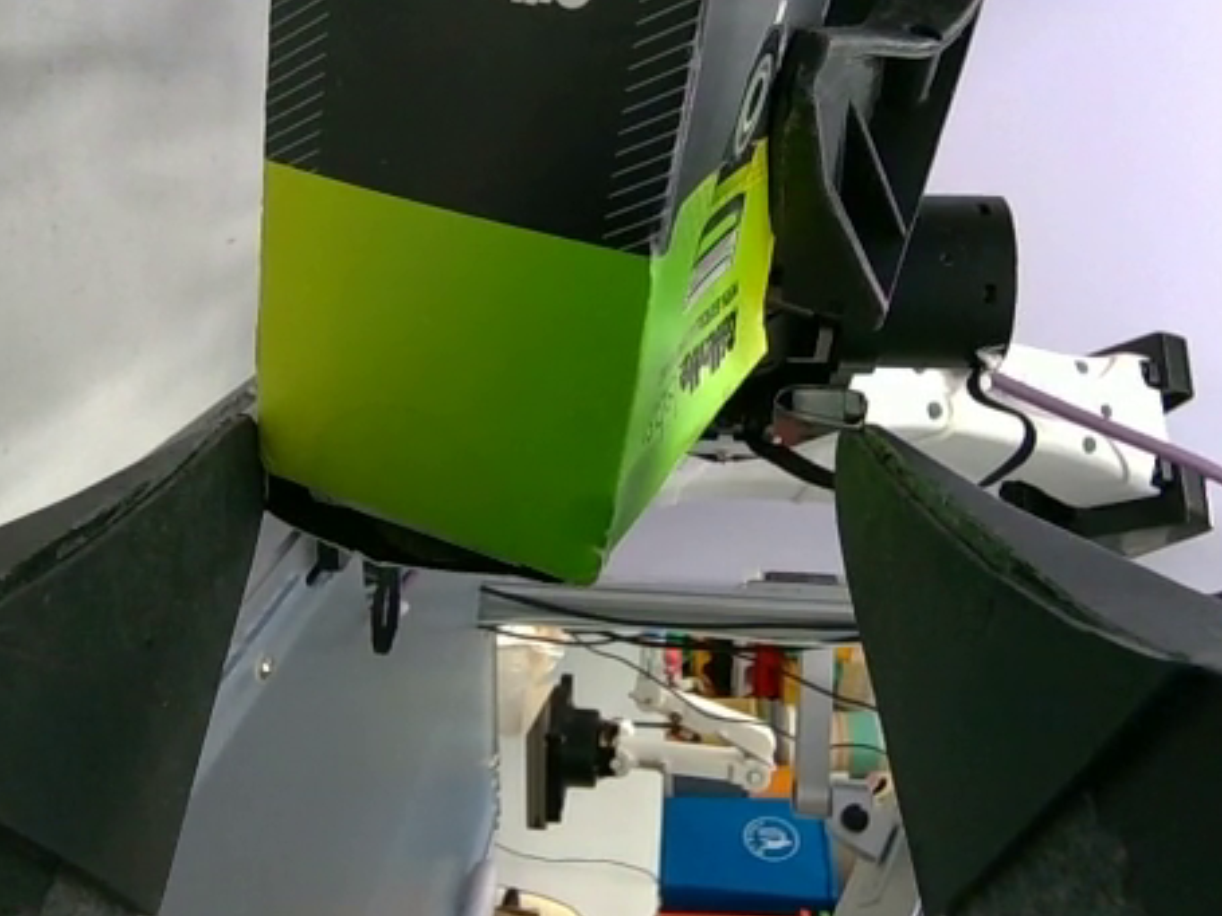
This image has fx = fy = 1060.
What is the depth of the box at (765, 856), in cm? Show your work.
True size ≈ 47.4 cm
Opposite edges: (662, 856), (831, 856)
Size in the image = 831 - 662 = 169 px
Depth = focal length * true size / size in the image = 1060 * 47.4 / 169 = 297.3 cm
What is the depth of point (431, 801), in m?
0.747
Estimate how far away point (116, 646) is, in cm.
10.2
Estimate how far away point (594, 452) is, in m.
0.125
